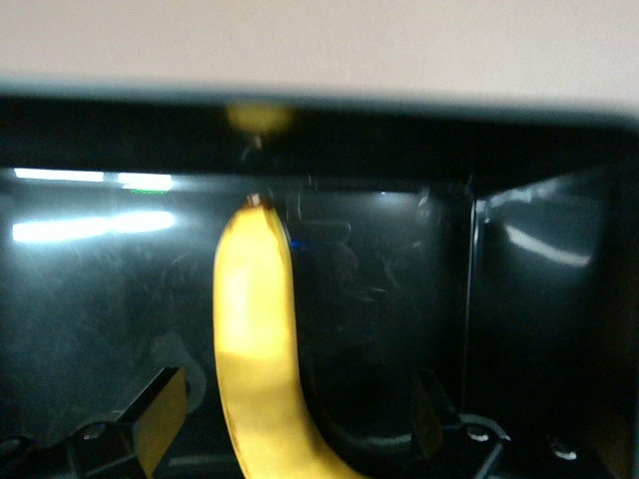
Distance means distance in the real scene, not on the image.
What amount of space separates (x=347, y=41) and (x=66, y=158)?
14.8 cm

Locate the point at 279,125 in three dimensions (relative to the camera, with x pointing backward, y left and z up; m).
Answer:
(-0.131, 0.015, 0.040)

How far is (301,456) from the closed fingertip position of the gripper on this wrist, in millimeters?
33

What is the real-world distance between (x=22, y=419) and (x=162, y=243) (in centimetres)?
11.6

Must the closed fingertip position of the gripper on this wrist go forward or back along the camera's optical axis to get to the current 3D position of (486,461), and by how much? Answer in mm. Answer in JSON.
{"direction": "back", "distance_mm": 70}

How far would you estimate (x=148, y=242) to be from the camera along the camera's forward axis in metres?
0.198

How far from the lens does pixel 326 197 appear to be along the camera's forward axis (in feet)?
0.660

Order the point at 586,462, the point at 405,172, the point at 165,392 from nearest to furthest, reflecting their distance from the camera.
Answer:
1. the point at 586,462
2. the point at 165,392
3. the point at 405,172

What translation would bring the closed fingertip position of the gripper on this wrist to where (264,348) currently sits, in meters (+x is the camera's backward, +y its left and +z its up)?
(-0.006, 0.015, 0.016)

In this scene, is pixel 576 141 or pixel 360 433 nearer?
pixel 576 141

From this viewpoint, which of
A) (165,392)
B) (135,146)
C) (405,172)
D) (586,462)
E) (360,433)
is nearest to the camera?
(586,462)

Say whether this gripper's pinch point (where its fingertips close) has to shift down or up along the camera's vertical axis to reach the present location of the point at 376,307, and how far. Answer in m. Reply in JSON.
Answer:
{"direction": "up", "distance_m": 0.028}

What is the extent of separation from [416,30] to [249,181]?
11.7cm

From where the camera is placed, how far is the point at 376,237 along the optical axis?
0.204 metres

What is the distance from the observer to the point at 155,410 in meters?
0.124

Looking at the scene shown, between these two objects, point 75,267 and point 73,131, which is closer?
point 73,131

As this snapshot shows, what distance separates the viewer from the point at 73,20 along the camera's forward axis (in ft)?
0.632

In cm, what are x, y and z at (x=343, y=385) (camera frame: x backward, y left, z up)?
(-20.7, -1.1, -7.6)

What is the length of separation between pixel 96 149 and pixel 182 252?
62 mm

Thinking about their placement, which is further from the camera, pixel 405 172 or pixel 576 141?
pixel 405 172

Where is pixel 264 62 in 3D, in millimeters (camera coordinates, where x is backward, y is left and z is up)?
(-197, 30, 93)

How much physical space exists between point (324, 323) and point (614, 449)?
0.126 meters

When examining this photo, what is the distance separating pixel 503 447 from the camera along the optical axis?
101 mm

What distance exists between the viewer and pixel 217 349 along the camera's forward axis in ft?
0.567

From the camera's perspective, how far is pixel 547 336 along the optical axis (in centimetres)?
16.7

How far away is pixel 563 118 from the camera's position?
11.9cm

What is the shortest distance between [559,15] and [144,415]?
0.869 feet
